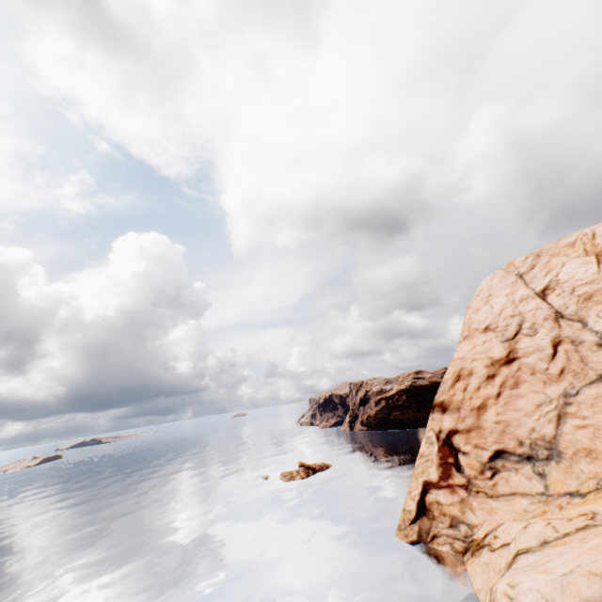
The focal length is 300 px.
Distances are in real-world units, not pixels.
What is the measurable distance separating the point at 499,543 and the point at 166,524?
41.5 m

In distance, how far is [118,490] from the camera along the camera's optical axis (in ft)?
220

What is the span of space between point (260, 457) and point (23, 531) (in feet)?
150

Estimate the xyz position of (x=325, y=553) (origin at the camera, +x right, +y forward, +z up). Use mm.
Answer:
(2369, 28609, -24005)

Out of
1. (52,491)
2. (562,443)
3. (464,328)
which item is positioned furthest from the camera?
(52,491)

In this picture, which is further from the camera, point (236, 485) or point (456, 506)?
point (236, 485)

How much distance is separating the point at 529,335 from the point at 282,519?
3690 centimetres

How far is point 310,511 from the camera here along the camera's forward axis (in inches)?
1538

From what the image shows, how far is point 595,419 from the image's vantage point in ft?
83.6

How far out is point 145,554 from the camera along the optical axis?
3419 cm

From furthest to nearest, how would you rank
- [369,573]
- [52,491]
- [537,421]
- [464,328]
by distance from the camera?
[52,491]
[464,328]
[537,421]
[369,573]

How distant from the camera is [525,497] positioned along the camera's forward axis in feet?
92.0

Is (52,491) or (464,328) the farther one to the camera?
(52,491)

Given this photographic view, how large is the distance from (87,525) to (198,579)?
32.3m

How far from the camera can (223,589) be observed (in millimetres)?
25609

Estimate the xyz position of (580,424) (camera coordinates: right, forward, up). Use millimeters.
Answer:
(24390, 26234, -10781)

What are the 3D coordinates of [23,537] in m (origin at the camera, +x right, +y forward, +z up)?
(-42.54, 46.06, -36.20)

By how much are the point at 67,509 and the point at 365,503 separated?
58.4m

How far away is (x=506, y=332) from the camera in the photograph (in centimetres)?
3662

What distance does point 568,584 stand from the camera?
40.0ft

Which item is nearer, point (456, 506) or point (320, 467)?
point (456, 506)

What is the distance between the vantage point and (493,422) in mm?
33375

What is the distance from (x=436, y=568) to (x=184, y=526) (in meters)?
32.6
